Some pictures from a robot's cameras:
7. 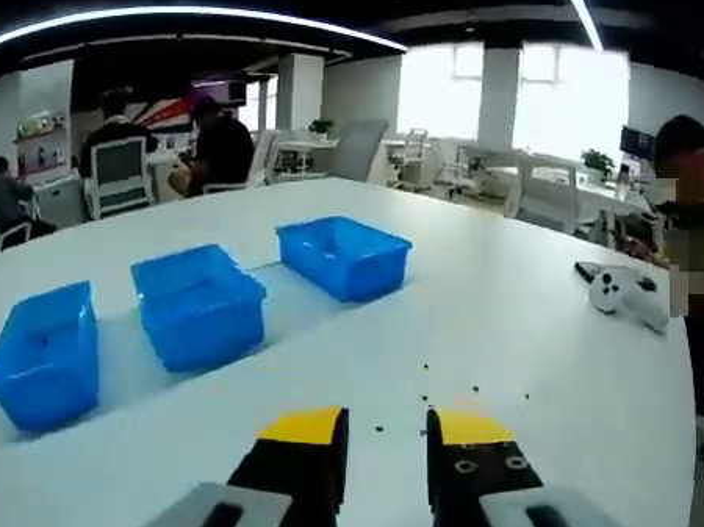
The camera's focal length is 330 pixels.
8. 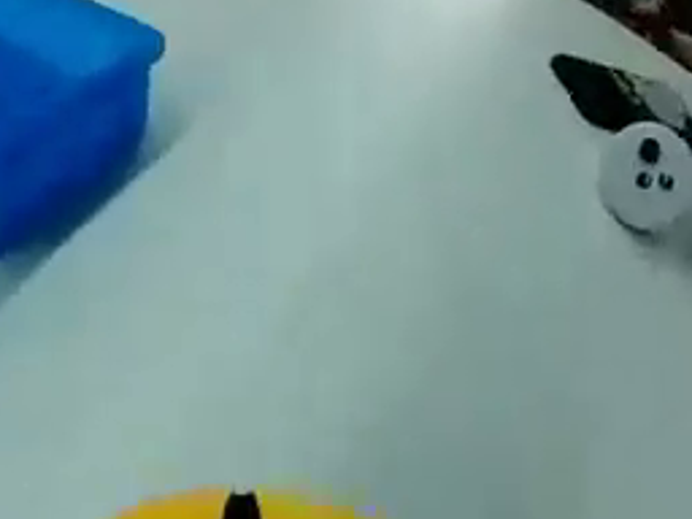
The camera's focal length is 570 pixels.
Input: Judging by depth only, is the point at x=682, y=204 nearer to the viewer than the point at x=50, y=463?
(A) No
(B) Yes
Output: (A)
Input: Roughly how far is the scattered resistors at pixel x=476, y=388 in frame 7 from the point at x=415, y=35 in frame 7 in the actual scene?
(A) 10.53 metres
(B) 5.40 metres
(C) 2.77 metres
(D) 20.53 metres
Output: (B)
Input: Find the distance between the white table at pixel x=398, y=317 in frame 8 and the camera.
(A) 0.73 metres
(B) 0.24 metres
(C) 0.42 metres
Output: (B)
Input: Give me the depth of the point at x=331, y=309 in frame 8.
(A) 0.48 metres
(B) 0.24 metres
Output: (B)
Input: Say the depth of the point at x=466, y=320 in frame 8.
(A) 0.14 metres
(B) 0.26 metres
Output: (B)
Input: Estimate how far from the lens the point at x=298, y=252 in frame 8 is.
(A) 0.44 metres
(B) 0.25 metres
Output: (B)
